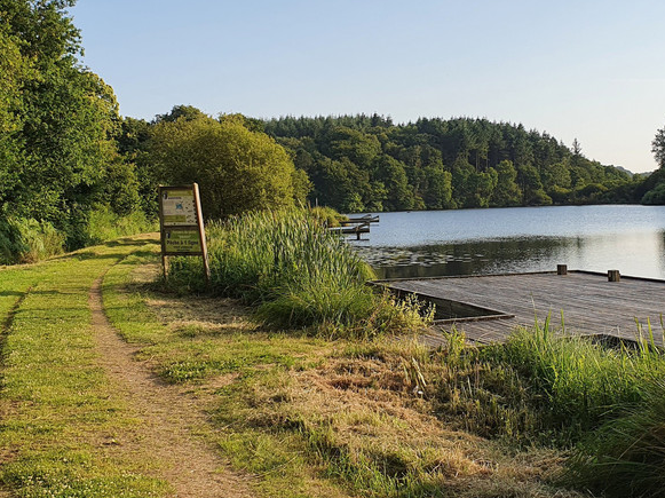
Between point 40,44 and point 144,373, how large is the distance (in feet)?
73.2

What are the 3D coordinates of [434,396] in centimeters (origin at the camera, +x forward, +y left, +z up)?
(699, -101, -144)

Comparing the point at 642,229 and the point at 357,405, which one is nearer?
the point at 357,405

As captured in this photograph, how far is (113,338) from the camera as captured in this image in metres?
9.37

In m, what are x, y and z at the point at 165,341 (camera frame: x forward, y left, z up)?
(9.09, 2.16, -1.17)

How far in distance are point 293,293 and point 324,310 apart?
684 mm

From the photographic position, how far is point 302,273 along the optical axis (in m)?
11.9

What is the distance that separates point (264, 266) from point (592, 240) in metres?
37.2

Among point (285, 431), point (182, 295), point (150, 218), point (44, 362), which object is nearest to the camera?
point (285, 431)

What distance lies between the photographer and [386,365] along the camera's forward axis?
7767 millimetres

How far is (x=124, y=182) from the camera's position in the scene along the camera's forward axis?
35722 millimetres

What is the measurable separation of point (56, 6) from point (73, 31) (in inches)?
44.7

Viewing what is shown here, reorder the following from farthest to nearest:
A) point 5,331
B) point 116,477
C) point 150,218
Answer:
point 150,218 > point 5,331 > point 116,477

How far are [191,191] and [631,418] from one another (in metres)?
10.6

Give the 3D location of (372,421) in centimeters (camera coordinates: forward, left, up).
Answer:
(588, -34, -141)

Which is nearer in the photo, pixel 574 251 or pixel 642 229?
pixel 574 251

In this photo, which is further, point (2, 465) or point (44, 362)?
point (44, 362)

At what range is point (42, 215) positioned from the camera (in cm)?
2542

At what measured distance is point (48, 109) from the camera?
24.4 meters

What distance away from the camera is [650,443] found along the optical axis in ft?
15.3

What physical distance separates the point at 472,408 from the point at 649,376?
164 centimetres

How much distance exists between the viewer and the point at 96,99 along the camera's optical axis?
29.0 metres

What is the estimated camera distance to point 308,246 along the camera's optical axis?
13318 millimetres
